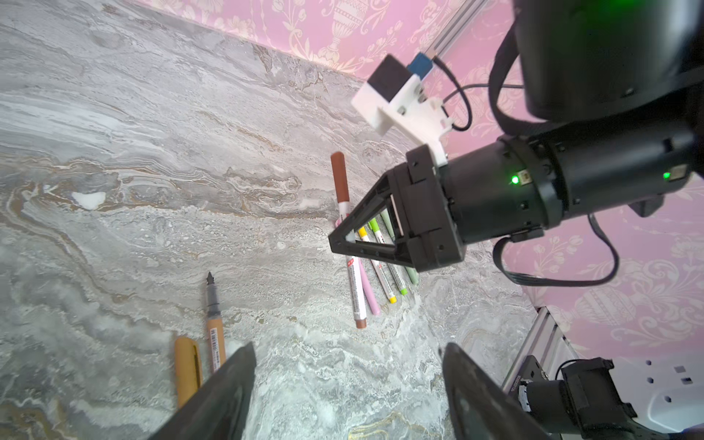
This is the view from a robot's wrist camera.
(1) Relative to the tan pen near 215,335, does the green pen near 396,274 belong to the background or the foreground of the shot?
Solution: The background
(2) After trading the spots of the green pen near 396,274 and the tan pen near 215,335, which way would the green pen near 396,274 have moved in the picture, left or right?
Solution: Left
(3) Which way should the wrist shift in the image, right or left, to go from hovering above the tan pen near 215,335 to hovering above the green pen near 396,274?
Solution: Right
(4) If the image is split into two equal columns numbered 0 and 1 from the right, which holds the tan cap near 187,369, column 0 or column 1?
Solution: Column 1
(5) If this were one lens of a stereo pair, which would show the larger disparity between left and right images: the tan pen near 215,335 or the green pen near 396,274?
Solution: The tan pen
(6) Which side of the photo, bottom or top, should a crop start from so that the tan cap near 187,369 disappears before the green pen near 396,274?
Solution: Bottom
